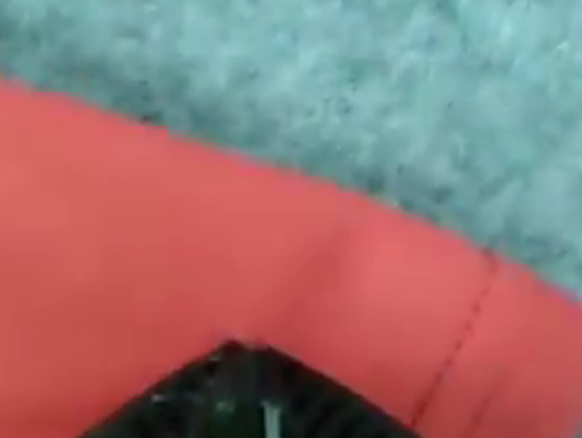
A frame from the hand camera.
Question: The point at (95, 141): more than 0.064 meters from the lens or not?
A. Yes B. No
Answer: A

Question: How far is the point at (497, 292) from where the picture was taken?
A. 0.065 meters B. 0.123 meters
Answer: B

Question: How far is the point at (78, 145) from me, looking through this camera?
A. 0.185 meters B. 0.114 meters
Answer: B

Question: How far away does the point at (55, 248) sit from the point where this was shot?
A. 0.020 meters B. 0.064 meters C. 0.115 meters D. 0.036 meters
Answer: C

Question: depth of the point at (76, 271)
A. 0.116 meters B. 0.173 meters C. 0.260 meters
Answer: A

